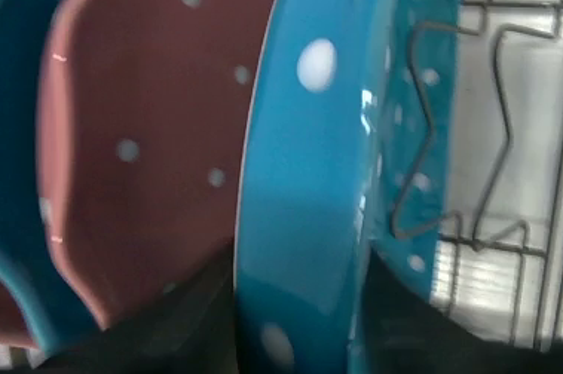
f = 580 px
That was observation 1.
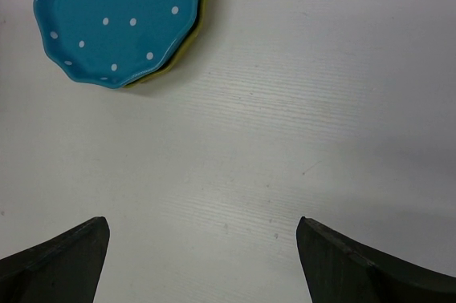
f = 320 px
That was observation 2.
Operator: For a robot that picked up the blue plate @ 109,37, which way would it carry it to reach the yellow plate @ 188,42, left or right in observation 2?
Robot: Right
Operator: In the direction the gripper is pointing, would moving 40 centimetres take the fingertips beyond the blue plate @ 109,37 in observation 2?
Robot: Yes
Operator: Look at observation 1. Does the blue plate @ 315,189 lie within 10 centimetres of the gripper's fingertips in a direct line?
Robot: Yes
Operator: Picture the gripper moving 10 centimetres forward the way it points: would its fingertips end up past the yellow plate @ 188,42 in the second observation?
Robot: No
